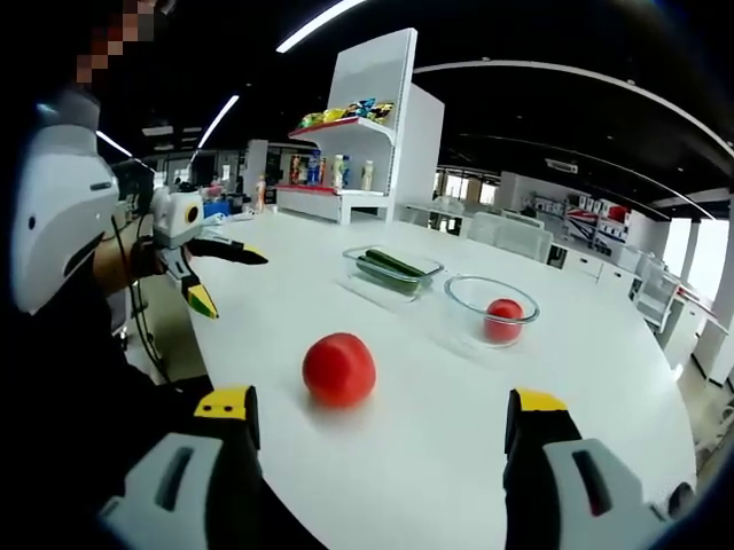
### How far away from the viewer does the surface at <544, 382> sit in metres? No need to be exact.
approximately 0.27 m

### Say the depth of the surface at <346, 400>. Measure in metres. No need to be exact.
approximately 0.20 m

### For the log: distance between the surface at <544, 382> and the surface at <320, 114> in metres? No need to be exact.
approximately 1.65 m

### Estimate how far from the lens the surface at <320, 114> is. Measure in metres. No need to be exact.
approximately 1.24 m

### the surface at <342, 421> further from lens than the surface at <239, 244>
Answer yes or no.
no

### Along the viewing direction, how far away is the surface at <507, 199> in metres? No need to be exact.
approximately 6.03 m

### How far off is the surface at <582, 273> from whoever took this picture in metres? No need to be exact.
approximately 1.72 m

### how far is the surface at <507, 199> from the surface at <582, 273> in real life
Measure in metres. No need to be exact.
approximately 5.09 m

